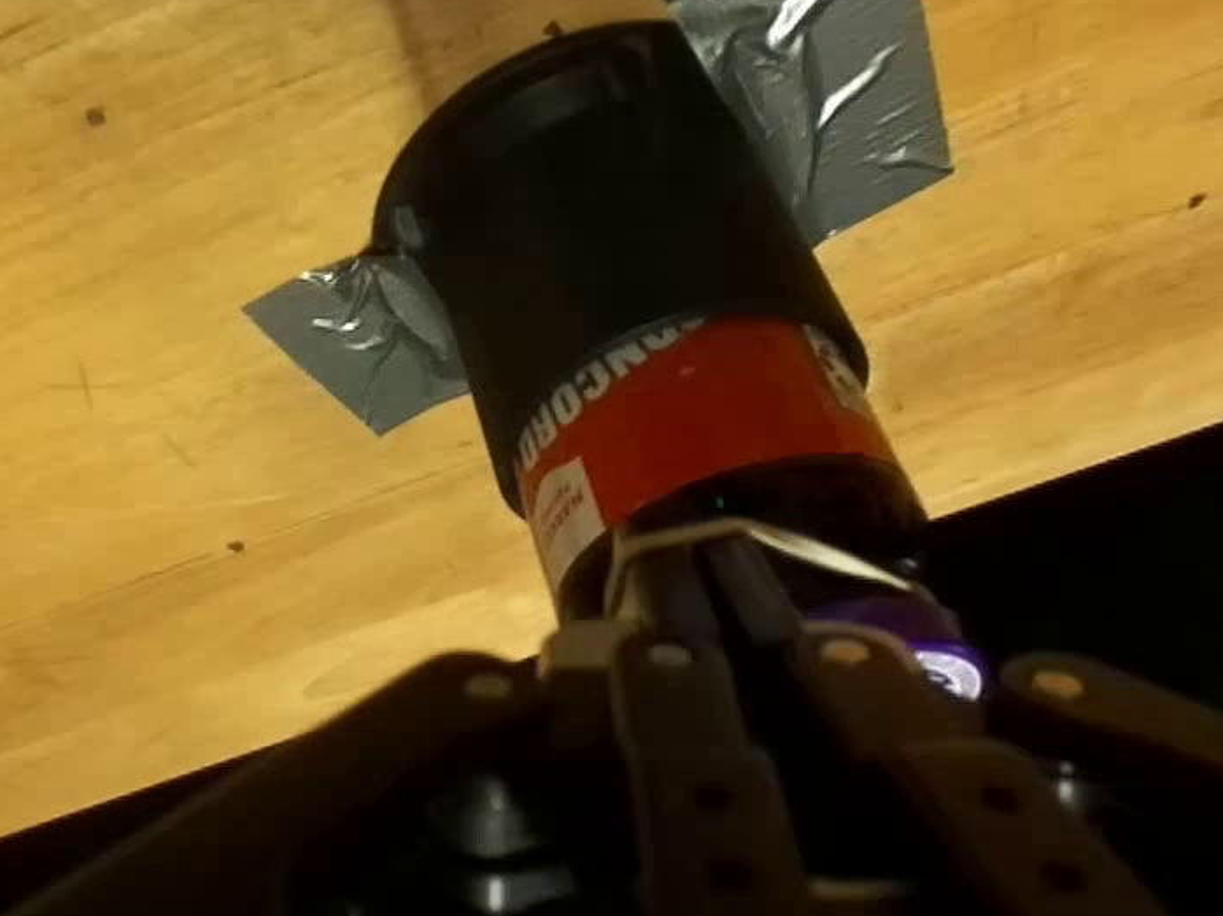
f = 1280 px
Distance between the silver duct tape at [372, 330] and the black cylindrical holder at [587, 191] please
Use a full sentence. The direct distance between the silver duct tape at [372, 330] and the black cylindrical holder at [587, 191] works out to 8.8 cm.
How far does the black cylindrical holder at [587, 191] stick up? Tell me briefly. The black cylindrical holder at [587, 191] stands 5.9 cm high.
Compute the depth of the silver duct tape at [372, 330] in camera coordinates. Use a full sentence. The silver duct tape at [372, 330] has a depth from the camera of 32.6 cm.
